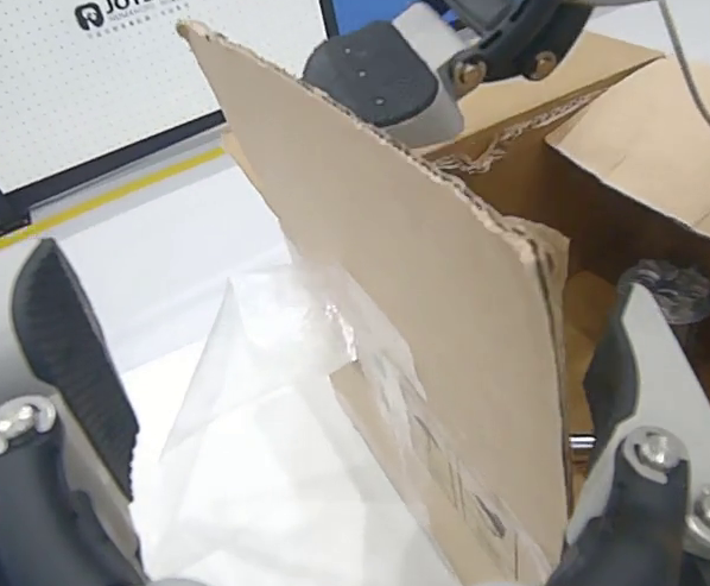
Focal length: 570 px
[request] depth of the point at <92, 31>
(in m) Reply in plain English.
[reply] It's 2.0 m away.
[request] depth of the point at <704, 442>
(in m) Reply in plain English.
[reply] It's 0.1 m away.
[request] depth of the point at <135, 232>
(in m) Reply in plain English.
[reply] It's 1.9 m away.
[request] depth of the point at <134, 358>
(in m) Reply in plain English.
[reply] It's 1.4 m away.
